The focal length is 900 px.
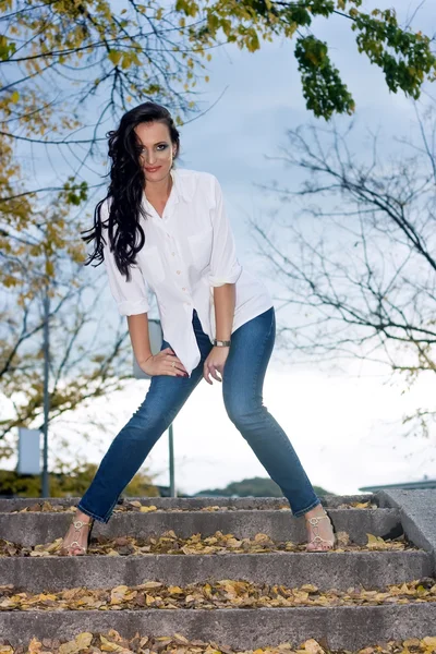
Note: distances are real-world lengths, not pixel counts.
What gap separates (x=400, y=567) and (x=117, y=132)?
2905 millimetres

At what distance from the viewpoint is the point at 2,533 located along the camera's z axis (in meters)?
5.87

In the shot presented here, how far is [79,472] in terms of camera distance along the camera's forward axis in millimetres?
23062

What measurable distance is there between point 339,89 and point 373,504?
5089 mm

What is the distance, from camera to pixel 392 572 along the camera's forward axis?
16.9 feet

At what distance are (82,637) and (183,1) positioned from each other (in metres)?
6.03

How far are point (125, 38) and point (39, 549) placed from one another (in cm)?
546

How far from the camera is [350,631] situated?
4410mm

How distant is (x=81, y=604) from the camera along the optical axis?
4.65 meters

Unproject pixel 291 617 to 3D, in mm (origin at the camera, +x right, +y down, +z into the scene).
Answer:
(359, 1418, 4383)

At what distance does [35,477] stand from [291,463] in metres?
19.1

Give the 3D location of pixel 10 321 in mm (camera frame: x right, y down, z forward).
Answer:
(-4989, -144, 21578)

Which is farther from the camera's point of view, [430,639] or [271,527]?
[271,527]

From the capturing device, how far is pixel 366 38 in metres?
9.37

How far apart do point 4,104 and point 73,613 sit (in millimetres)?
8207

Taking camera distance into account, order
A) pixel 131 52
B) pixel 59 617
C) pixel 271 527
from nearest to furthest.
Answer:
pixel 59 617, pixel 271 527, pixel 131 52

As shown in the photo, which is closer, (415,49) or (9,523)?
(9,523)

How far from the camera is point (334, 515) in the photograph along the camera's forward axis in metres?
5.79

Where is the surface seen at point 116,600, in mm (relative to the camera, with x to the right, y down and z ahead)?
(-529, 1418, 4664)

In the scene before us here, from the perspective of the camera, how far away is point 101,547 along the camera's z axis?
5402 millimetres

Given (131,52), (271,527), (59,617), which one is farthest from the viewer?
(131,52)

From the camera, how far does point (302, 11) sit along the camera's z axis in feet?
29.7
